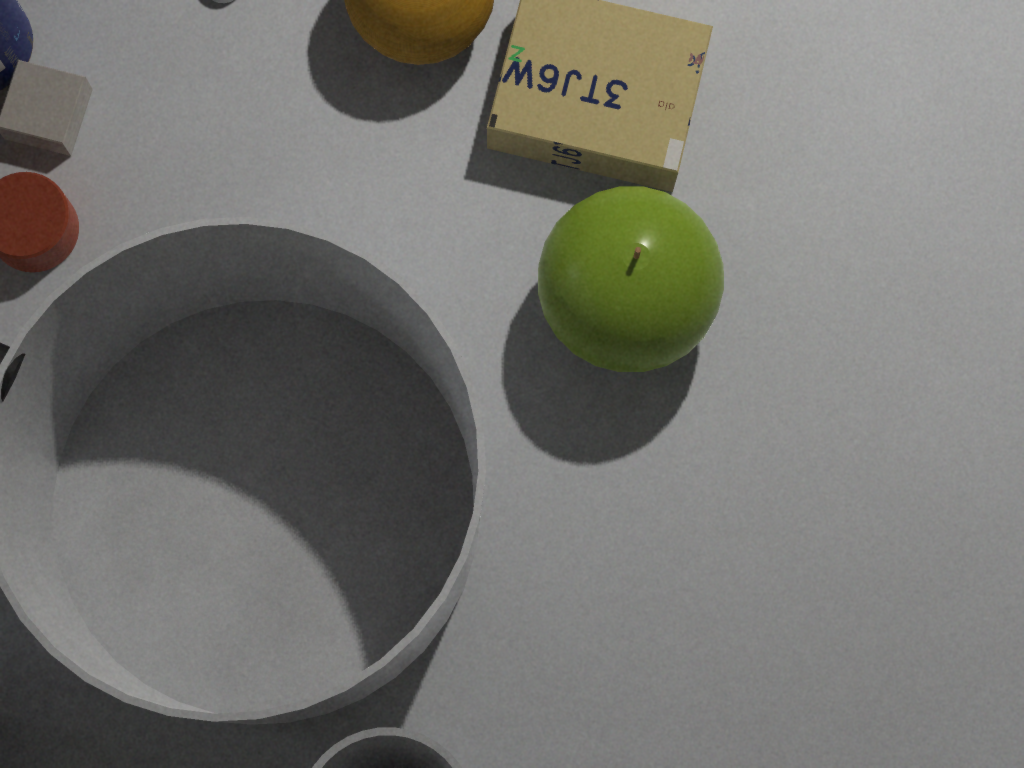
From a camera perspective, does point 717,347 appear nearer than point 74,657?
No

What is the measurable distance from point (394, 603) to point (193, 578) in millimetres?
90

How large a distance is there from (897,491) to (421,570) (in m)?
0.217

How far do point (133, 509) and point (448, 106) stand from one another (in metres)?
0.237

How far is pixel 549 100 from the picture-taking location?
884 mm

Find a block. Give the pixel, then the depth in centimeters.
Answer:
(44, 107), 89.4 centimeters

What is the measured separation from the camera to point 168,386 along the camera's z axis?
882mm

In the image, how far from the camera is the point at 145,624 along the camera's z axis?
85.9cm

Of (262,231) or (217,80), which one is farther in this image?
(217,80)

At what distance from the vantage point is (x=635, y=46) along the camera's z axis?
2.919 ft

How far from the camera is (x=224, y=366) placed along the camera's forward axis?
88.4 cm

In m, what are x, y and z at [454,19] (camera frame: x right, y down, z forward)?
(-0.026, -0.162, 0.869)

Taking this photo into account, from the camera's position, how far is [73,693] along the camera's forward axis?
2.812 feet

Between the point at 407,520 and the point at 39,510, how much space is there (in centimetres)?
16.0

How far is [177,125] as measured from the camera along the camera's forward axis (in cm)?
91.2

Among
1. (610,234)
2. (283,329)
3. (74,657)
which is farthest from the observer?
(283,329)

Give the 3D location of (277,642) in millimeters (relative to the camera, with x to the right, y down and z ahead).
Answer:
(-103, 114, 858)

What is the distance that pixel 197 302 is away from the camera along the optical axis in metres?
0.876
